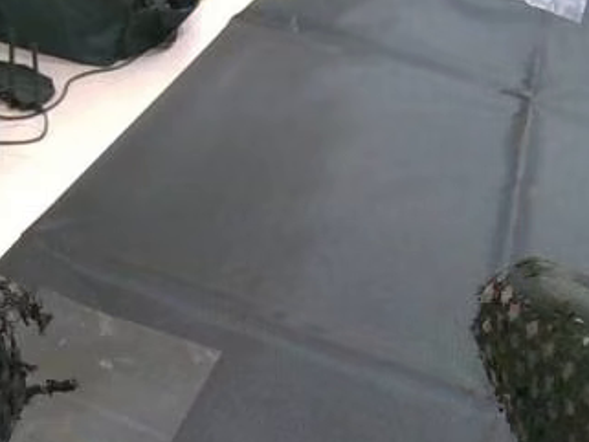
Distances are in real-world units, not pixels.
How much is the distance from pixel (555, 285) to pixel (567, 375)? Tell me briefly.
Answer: About 0.5 inches, straight-line.
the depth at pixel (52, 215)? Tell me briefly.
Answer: Looks like 9.3 inches.
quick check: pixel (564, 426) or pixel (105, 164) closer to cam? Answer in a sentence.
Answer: Pretty sure it's pixel (564, 426).
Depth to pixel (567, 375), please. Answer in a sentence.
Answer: I'd estimate 3.2 inches.
